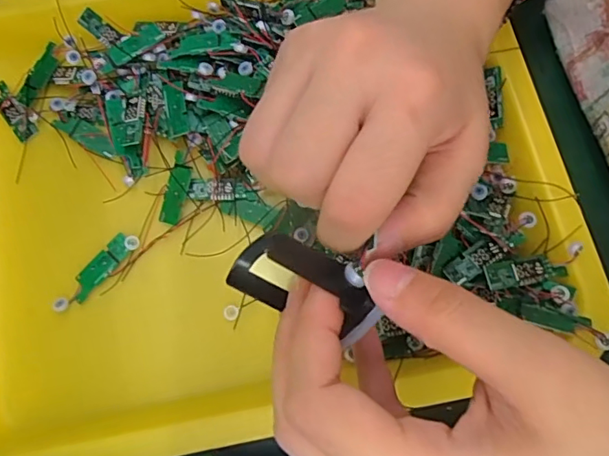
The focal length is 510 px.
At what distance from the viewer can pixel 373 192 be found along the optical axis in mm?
143

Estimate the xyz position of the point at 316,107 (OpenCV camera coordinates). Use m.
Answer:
(0.003, -0.035, 0.147)

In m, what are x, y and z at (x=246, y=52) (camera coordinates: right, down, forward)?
(-0.032, -0.099, 0.280)

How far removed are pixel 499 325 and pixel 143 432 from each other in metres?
0.17

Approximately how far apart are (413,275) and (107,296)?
0.606 feet

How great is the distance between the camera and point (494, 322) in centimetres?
13.8

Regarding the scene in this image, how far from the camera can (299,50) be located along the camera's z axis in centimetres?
15.7

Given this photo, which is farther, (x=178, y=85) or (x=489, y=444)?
(x=178, y=85)

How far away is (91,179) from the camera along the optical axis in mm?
287

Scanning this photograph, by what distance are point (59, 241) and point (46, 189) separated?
0.03 metres

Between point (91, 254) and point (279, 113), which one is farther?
point (91, 254)

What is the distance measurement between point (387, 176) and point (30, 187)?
0.23 meters

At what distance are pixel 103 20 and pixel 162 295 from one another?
0.550ft

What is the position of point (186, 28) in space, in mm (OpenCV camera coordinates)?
(-70, -118, 293)

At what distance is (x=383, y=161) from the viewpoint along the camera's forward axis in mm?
143

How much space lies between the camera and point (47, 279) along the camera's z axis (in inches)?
10.71

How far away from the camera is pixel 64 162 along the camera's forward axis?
0.29 metres

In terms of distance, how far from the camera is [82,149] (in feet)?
0.95

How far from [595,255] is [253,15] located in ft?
0.73

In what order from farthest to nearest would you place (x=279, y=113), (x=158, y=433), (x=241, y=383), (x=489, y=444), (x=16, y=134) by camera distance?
1. (x=16, y=134)
2. (x=241, y=383)
3. (x=158, y=433)
4. (x=279, y=113)
5. (x=489, y=444)

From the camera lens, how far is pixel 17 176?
288 mm

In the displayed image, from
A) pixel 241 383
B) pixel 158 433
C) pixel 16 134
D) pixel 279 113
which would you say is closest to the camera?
pixel 279 113

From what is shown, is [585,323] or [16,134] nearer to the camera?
[585,323]
